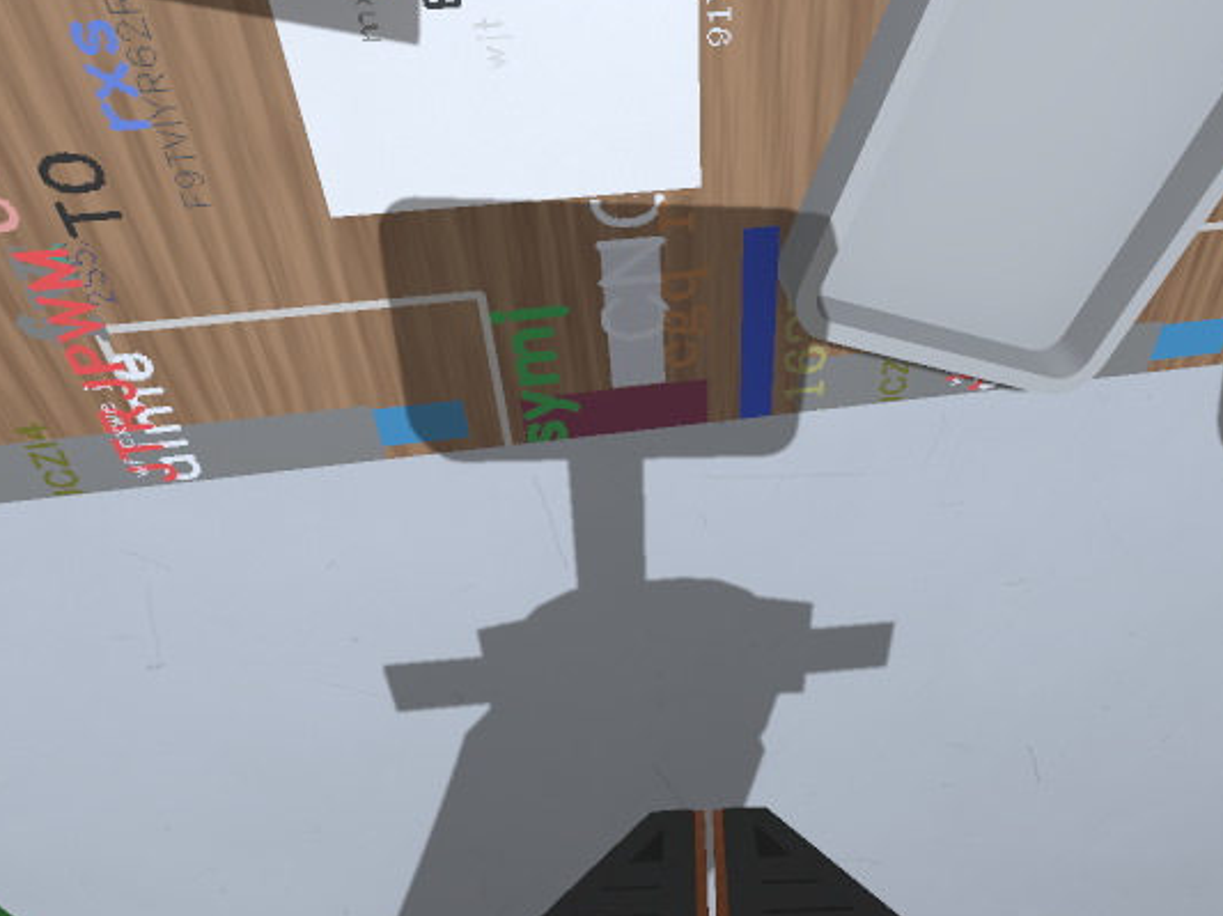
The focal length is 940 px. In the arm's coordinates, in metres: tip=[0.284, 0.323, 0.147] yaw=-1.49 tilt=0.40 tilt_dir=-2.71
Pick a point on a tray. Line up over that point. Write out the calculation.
Tray: pixel (1049, 145)
Where the gripper would land: (620, 394)
Error right in the image ~ 0.080 m
Error up in the image ~ 0.044 m
Image right, in the arm's axes = (cos(yaw), sin(yaw)) = (cos(-1.49), sin(-1.49)) = (0.081, -0.997)
Image up, in the arm's axes = (-sin(yaw), cos(yaw)) = (0.997, 0.081)
Move = error right * image right + error up * image up = 0.080 * (0.081, -0.997) + 0.044 * (0.997, 0.081) = (0.050, -0.076) m
Target = tip + move = (0.284, 0.323) + (0.050, -0.076) = (0.334, 0.247) m
Distance to move = sqrt(0.050**2 + (-0.076)**2) = 0.091 m
Lined up already (within 0.02 m)? 0.091 >= 0.02, so no
